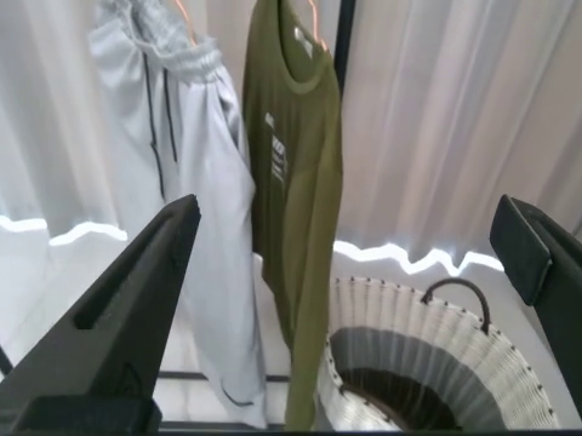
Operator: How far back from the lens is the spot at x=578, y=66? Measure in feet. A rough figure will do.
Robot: 4 feet
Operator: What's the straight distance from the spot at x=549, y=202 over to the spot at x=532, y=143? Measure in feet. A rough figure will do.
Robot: 1 foot
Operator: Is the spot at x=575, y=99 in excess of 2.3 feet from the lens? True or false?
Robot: true
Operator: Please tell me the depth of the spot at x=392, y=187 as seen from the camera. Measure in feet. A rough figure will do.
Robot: 5 feet
